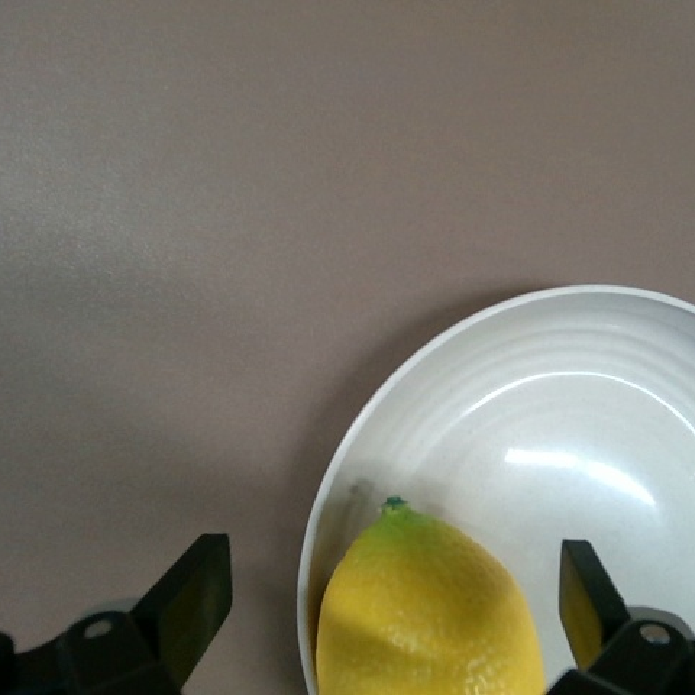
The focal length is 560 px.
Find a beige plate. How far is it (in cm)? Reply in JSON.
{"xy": [645, 435], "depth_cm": 20.4}
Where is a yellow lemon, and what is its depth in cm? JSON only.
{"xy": [427, 617], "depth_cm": 13.6}
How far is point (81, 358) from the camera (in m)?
0.174
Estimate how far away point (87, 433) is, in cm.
17.4
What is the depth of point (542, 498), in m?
0.198
